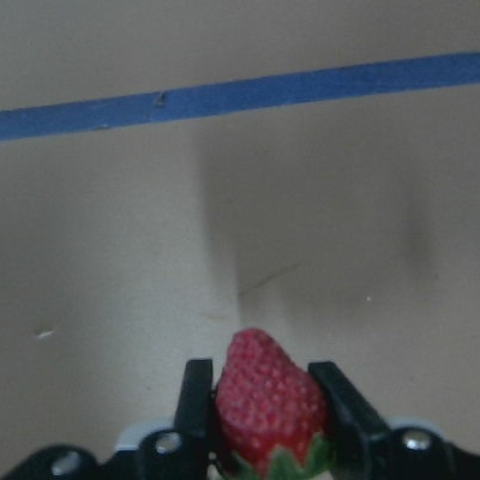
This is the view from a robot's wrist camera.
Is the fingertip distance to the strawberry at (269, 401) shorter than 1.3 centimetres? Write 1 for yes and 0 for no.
0
